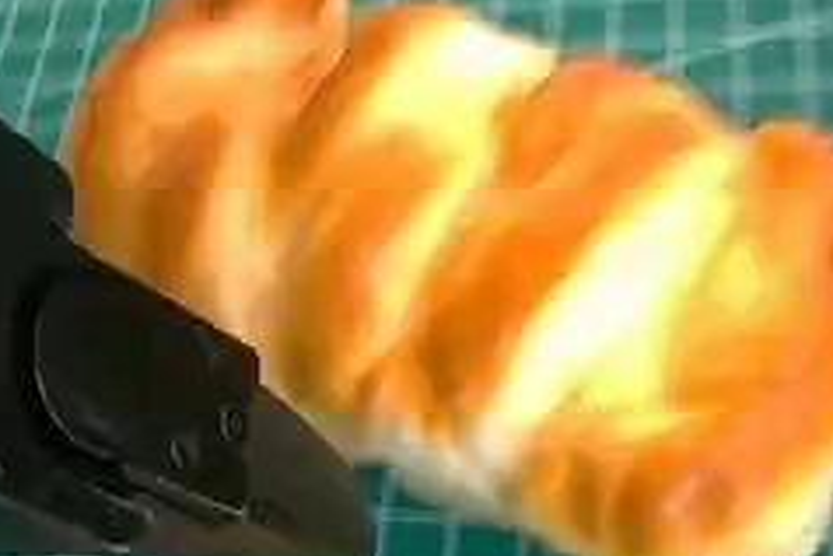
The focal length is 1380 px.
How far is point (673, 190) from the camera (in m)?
0.161
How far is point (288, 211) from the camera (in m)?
0.176
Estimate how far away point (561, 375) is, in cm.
15.7
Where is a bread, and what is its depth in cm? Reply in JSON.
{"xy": [596, 305], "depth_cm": 15.7}
